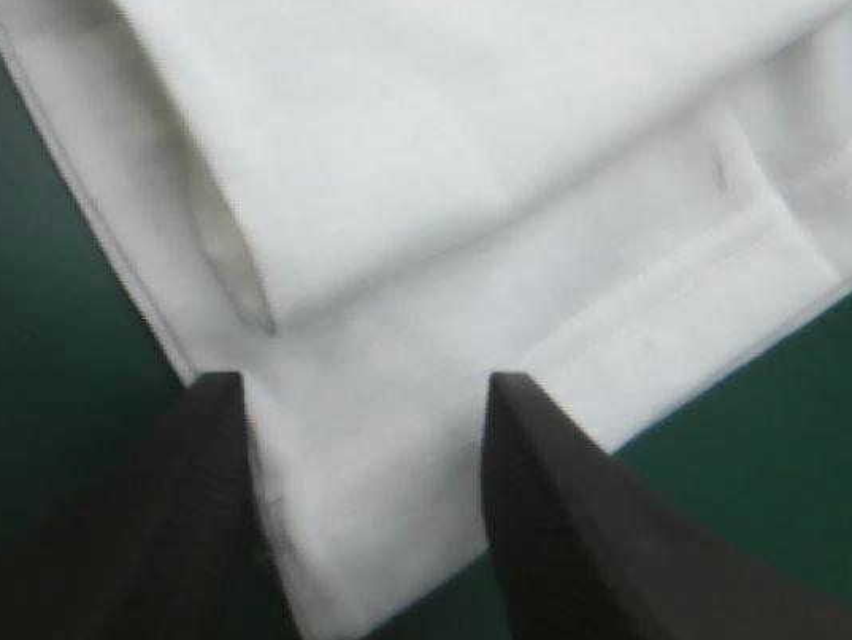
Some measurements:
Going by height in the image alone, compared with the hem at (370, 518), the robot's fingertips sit higher.
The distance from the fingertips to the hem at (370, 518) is 16 mm.
